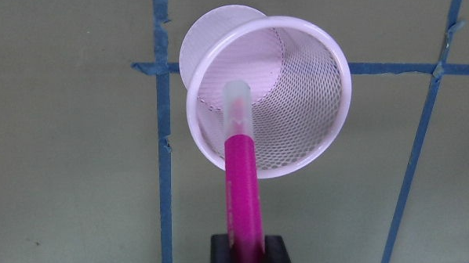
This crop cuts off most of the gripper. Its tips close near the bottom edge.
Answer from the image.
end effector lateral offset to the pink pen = Left: 0.1 centimeters
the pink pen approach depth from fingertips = 0.8 centimeters
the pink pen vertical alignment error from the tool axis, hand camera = Up: 2.6 centimeters
